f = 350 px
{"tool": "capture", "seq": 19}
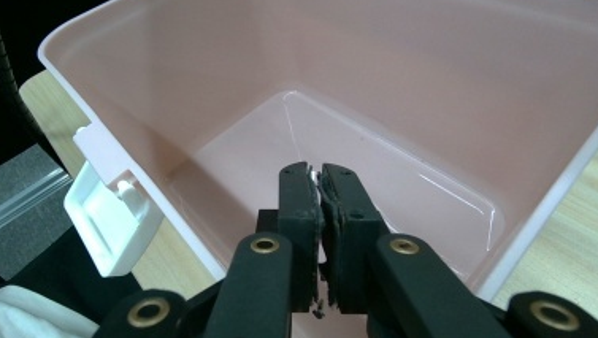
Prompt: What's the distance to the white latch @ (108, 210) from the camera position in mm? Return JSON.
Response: {"result_mm": 123}

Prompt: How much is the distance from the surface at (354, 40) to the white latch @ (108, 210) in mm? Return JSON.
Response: {"result_mm": 173}

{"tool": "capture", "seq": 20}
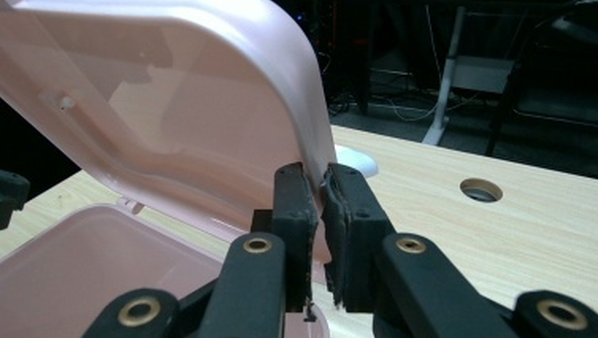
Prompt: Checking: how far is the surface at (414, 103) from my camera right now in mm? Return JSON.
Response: {"result_mm": 2034}

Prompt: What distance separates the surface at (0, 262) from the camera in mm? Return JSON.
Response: {"result_mm": 219}

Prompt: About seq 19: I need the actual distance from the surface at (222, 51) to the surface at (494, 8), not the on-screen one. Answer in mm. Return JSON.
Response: {"result_mm": 168}

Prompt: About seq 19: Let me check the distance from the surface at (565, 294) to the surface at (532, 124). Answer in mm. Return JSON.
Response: {"result_mm": 92}

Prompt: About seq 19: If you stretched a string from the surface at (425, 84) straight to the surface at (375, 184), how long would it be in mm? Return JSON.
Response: {"result_mm": 74}

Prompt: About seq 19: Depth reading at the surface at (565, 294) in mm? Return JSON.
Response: {"result_mm": 185}

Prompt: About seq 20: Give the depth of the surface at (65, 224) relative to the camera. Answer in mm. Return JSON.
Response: {"result_mm": 251}

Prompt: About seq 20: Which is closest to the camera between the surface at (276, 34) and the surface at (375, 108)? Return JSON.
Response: {"result": "surface at (276, 34)"}

